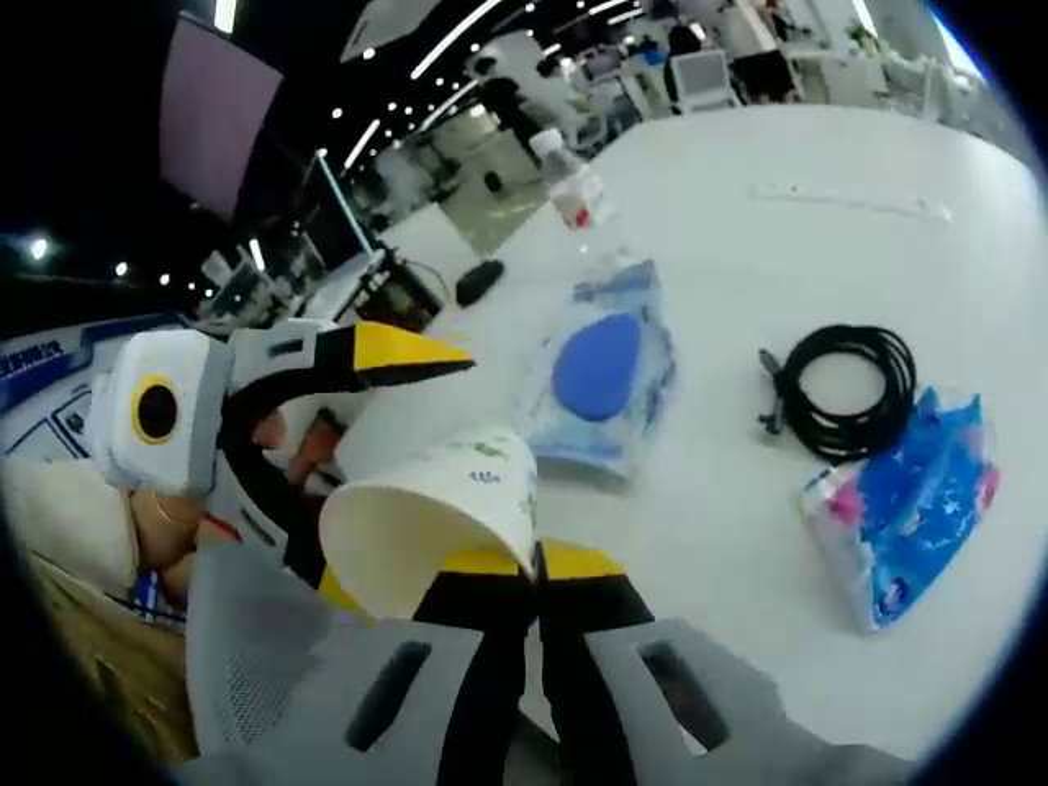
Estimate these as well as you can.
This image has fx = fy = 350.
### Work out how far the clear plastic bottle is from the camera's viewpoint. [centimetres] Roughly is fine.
32

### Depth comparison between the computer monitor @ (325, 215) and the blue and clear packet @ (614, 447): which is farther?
computer monitor

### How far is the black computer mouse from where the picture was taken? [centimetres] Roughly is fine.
52

